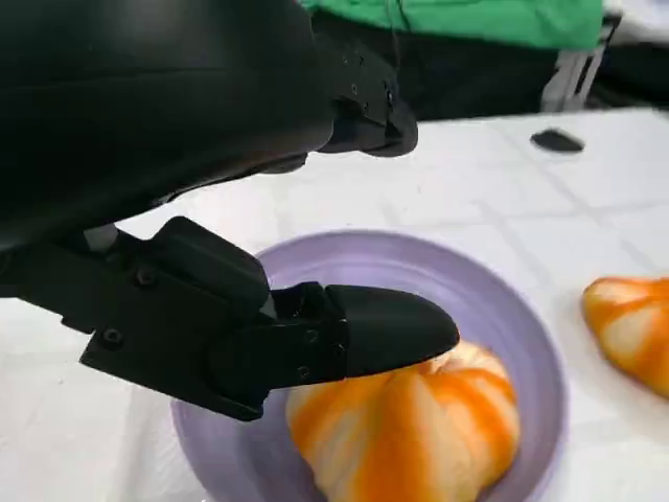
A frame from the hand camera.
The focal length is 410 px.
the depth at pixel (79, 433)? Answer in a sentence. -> It's roughly 0.209 metres from the lens.
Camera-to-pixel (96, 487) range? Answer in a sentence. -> That's 0.189 metres.
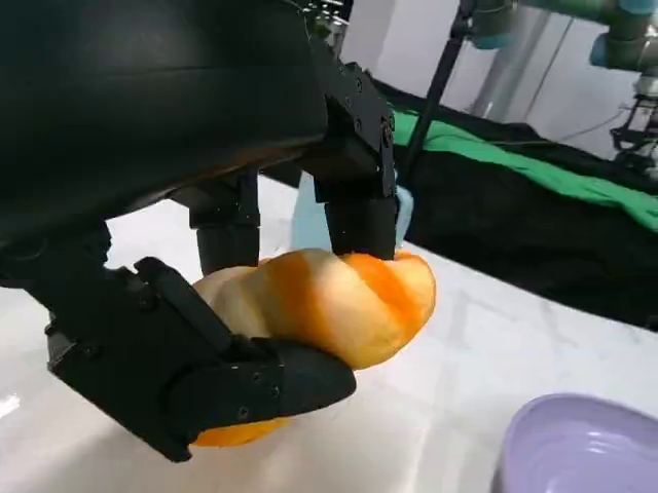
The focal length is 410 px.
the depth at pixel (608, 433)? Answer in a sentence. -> It's roughly 0.234 metres from the lens.
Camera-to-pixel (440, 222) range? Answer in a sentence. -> That's 0.715 metres.
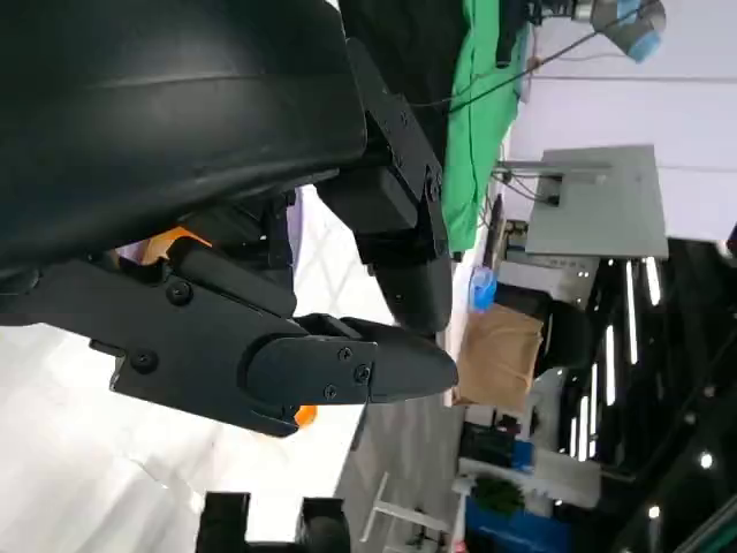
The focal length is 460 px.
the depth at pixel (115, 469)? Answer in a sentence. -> It's roughly 0.281 metres from the lens.
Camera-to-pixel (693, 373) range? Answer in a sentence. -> That's 3.957 metres.
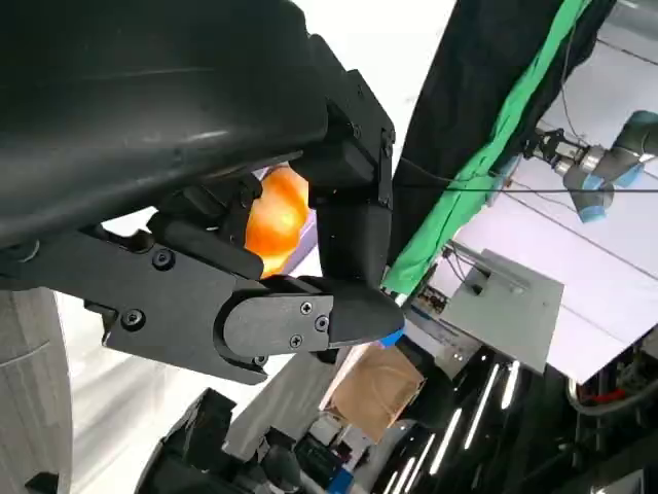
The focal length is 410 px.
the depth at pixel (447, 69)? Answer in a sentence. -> It's roughly 0.764 metres from the lens.
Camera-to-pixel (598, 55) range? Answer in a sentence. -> That's 1.712 metres.
